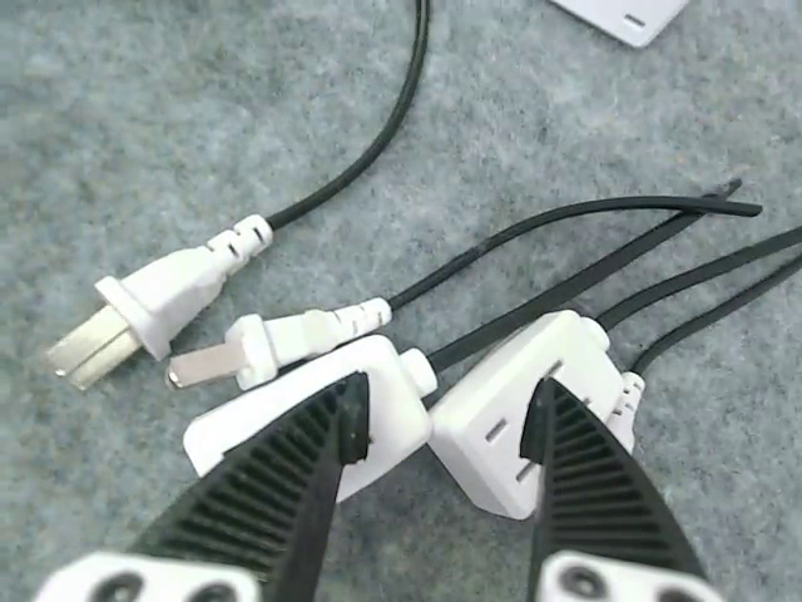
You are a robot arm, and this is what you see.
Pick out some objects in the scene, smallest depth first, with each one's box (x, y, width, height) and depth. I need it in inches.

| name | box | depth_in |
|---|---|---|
| white power plug | [46, 214, 227, 176] | 4.4 |
| white power plug | [167, 297, 225, 93] | 4.7 |
| white power plug | [184, 335, 253, 167] | 5.0 |
| white power plug | [430, 311, 195, 208] | 5.1 |
| white power plug | [607, 372, 38, 82] | 6.0 |
| black power cord | [429, 213, 274, 159] | 6.4 |
| black power cord | [596, 227, 206, 104] | 6.6 |
| black power cord | [388, 181, 374, 130] | 7.1 |
| black power cord | [632, 255, 170, 120] | 7.2 |

